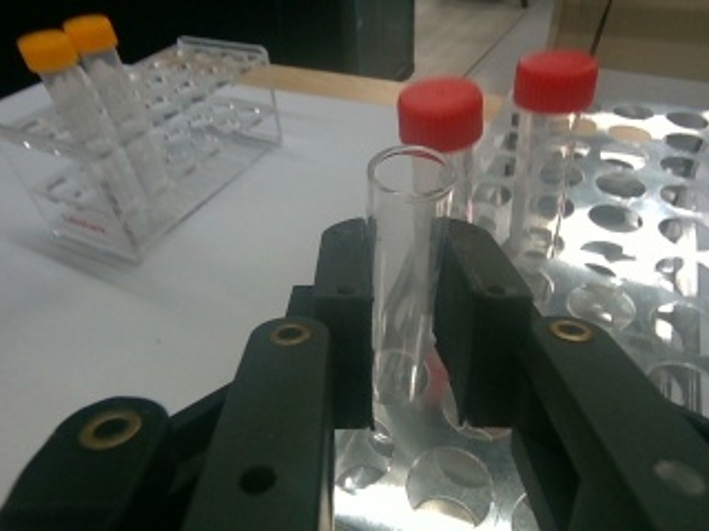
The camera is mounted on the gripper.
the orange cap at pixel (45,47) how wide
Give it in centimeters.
2.0 cm
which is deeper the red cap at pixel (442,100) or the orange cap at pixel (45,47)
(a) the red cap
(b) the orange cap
(b) the orange cap
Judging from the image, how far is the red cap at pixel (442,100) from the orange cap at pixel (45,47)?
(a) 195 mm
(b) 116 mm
(a) 195 mm
